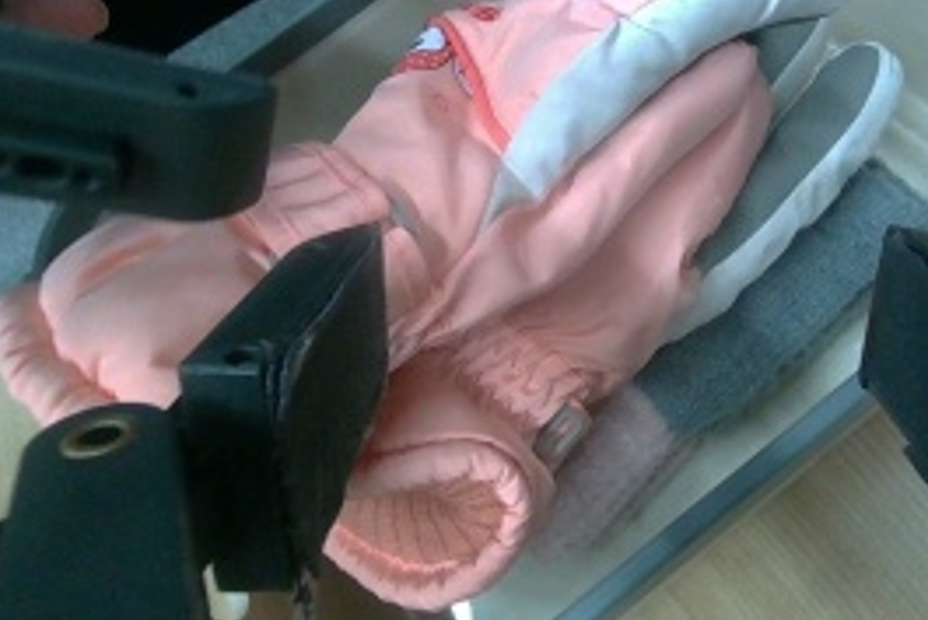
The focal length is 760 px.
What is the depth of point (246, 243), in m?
0.136
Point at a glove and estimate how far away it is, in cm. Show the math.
Pixel: (534, 68)
Endpoints: (377, 92), (509, 307)
Apparent size = sqrt((509 - 377)**2 + (307 - 92)**2) = 252 px
True size ~ 5.2 cm
Distance from the camera = focal length * true size / apparent size = 760 * 5.2 / 252 = 15.7 cm
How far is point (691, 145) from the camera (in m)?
0.175
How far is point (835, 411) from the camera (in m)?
0.140
